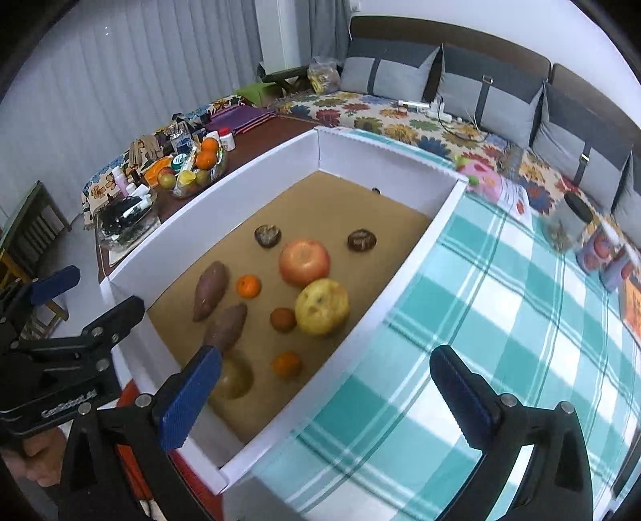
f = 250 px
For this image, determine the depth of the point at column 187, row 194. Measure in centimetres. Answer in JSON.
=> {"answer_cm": 60.9}
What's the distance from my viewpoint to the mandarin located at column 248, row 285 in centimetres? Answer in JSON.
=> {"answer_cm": 31.7}
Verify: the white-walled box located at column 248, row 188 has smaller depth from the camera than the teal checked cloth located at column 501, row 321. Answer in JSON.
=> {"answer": false}
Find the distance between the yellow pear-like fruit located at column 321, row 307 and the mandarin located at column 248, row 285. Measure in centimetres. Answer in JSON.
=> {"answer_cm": 11.2}
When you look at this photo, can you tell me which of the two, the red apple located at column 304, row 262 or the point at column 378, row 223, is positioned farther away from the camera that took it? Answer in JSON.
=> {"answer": "point at column 378, row 223"}
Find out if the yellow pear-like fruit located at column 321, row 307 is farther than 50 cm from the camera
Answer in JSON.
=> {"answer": false}
